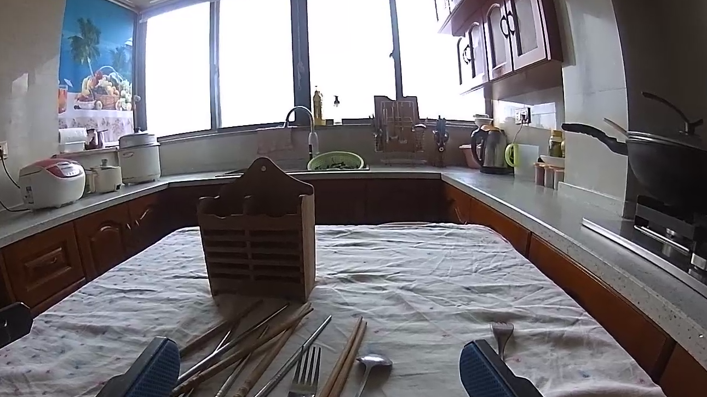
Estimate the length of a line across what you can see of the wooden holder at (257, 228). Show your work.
Actual size ≈ 19.3 cm
Opposite edges: (256, 159), (256, 296)
Size in pixels = 296 − 159 = 137 px
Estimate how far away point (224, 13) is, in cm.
209.9
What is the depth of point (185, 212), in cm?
174.2
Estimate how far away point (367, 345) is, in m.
0.338
